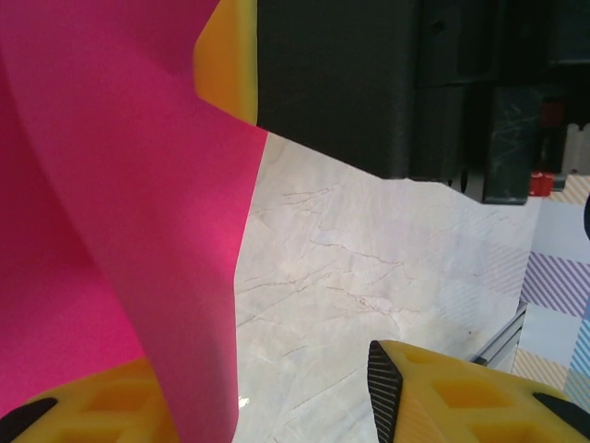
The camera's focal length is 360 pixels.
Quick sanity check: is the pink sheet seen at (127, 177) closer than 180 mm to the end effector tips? yep
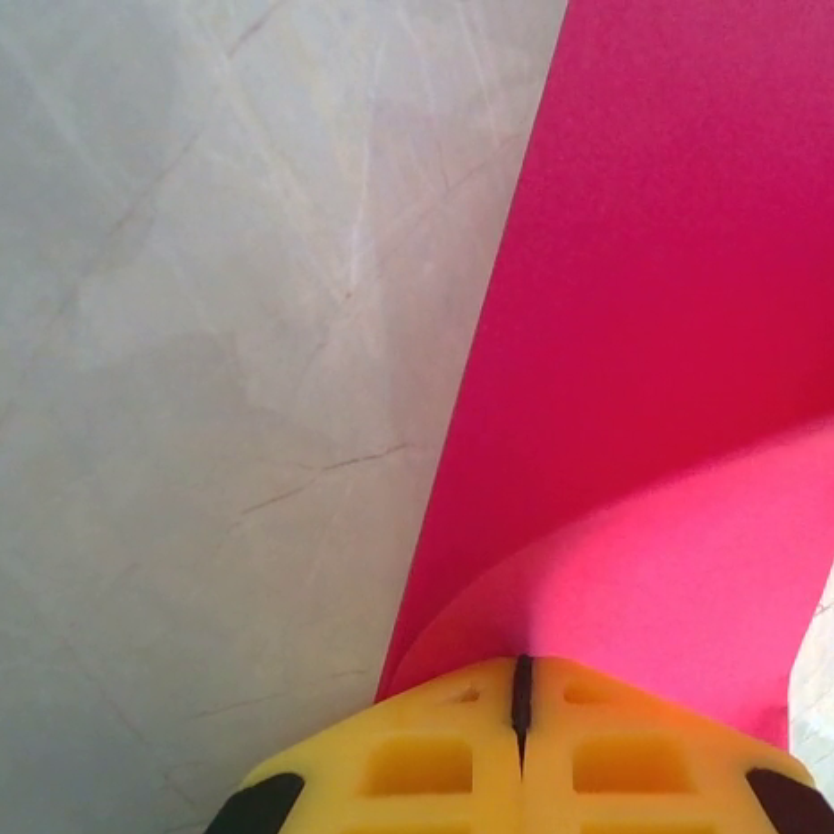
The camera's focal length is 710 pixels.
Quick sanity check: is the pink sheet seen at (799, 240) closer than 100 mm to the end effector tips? yep
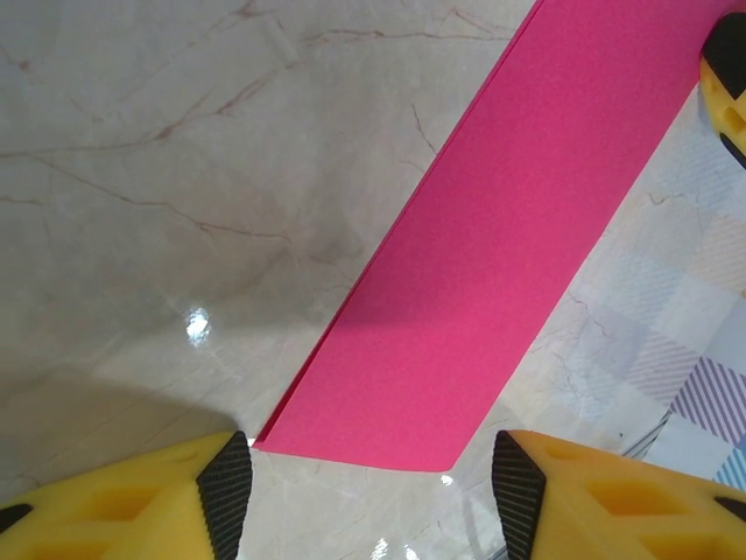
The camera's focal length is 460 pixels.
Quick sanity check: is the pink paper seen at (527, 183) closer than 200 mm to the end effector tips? yep
